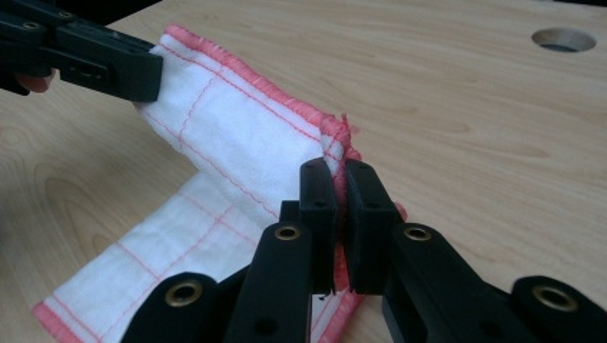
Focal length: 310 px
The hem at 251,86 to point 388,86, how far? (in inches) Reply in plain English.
About 7.4 inches, straight-line.

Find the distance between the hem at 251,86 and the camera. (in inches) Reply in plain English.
It's roughly 4.8 inches from the lens.

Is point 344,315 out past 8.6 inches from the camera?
No

